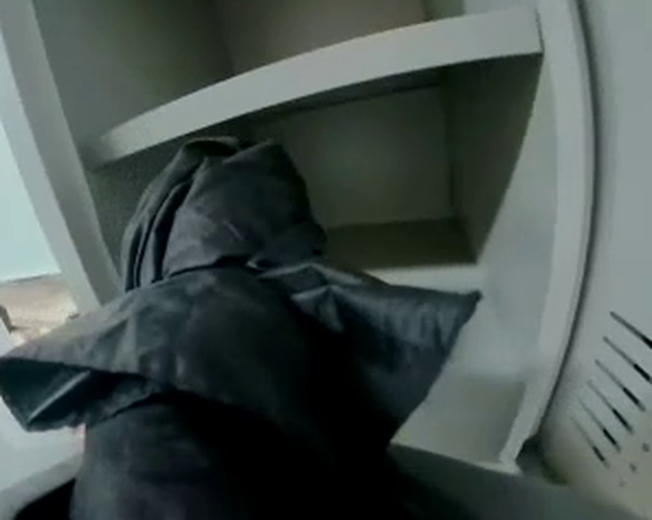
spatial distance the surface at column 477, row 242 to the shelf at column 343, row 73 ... 26 centimetres
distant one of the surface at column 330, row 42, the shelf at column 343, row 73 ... the surface at column 330, row 42
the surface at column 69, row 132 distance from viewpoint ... 16 centimetres
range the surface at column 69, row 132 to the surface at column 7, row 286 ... 218 centimetres
